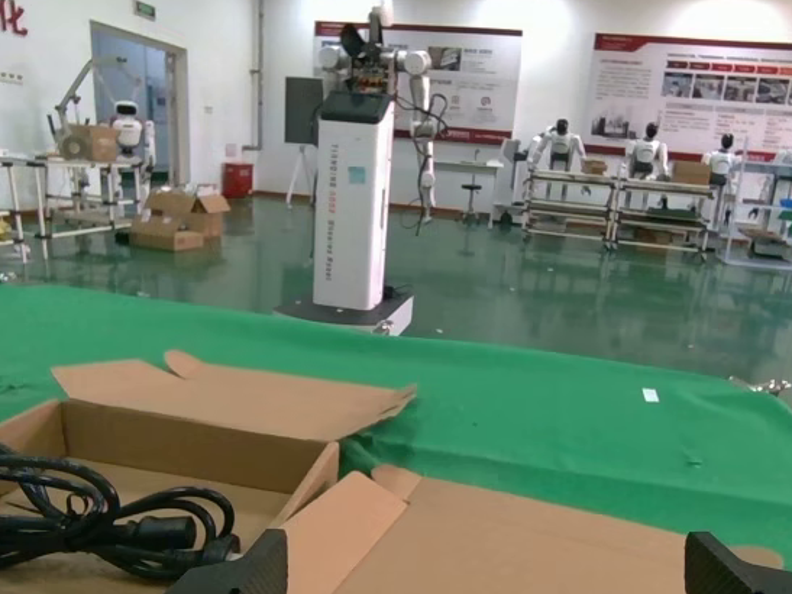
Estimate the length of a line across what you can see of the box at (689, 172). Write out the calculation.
True size ≈ 33.9 cm
Edge pixels: (674, 170), (710, 175)
Apparent size = √((710 - 674)² + (175 - 170)²) = 36 px
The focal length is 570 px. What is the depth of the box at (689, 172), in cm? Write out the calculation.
Distance from the camera = focal length · true size / apparent size = 570 · 33.9 / 36 = 536.8 cm
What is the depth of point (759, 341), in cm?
341.3
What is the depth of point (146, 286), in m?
3.645
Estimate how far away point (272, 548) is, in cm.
14.0
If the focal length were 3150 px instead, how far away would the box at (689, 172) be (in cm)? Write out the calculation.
Distance from the camera = focal length · true size / apparent size = 3150 · 33.9 / 36 = 2966.2 cm
